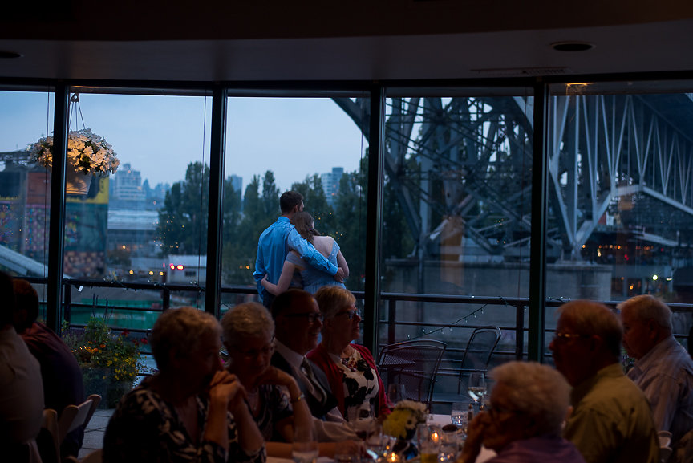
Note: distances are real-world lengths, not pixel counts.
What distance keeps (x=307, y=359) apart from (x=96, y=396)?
104 cm

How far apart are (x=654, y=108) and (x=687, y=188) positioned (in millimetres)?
622

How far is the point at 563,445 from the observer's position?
209 cm

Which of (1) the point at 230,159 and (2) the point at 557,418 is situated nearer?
(2) the point at 557,418

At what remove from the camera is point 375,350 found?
5.88 m

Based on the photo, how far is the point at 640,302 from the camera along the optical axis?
12.0ft

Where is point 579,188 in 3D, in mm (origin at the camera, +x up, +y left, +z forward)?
(317, -1736, 5586)

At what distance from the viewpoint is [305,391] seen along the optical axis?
3242mm

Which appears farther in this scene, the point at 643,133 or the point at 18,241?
the point at 18,241

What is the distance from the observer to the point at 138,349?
627cm

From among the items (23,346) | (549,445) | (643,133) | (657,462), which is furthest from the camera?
(643,133)

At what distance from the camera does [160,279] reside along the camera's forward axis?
627 centimetres

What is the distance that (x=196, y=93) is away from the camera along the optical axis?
6129 millimetres

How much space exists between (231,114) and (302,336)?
10.7ft

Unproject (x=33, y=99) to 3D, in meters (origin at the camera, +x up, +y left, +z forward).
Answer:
(1.12, 2.66, 6.38)

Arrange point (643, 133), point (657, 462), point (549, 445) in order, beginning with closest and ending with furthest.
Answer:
point (549, 445), point (657, 462), point (643, 133)

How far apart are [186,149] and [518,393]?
15.0 ft

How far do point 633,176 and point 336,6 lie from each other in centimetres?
262

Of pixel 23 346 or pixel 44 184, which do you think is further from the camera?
pixel 44 184

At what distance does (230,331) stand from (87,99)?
421cm

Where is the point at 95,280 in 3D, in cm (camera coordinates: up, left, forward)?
(-42, 213, 638)

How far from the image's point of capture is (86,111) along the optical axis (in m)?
6.31

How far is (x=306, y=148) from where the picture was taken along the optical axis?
603 cm
